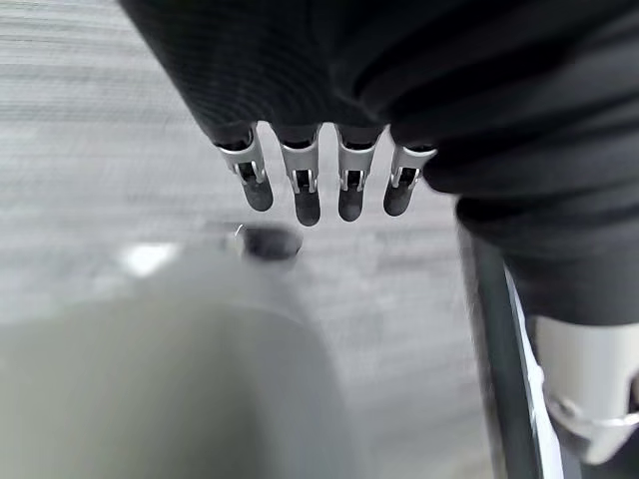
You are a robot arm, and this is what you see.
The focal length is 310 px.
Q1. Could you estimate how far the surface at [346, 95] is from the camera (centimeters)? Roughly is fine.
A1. approximately 7 cm

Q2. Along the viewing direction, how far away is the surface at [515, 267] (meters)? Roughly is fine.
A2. approximately 0.08 m

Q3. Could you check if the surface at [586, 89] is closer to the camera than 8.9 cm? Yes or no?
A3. yes

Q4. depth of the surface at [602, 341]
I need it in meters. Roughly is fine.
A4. approximately 0.07 m

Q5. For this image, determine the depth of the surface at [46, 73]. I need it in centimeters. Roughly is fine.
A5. approximately 44 cm

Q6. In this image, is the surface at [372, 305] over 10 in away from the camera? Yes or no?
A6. yes

